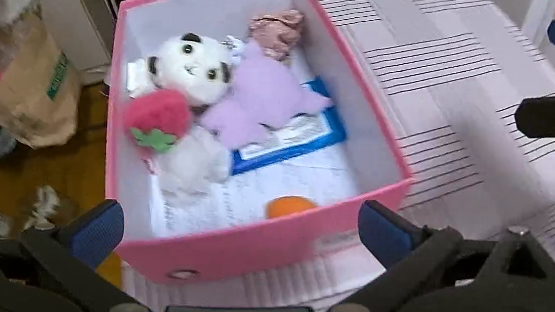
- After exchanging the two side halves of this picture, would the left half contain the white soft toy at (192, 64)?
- No.
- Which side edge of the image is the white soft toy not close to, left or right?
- Right.
